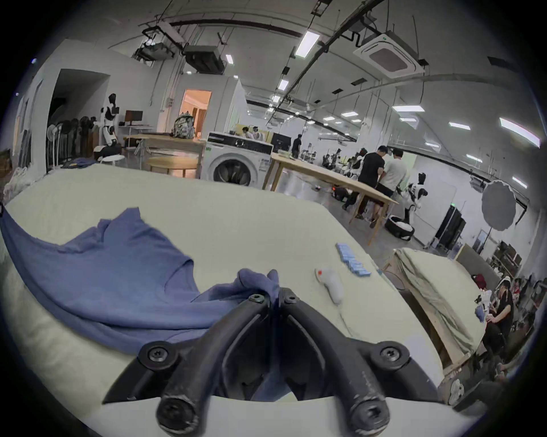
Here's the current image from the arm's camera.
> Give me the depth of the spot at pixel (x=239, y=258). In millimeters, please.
426mm.
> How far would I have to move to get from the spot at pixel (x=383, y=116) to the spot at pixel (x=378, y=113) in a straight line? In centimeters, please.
28.6cm.
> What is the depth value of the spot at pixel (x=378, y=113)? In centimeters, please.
468.4cm.
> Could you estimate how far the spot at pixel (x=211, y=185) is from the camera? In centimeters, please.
86.8cm.
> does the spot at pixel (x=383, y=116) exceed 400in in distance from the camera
No.
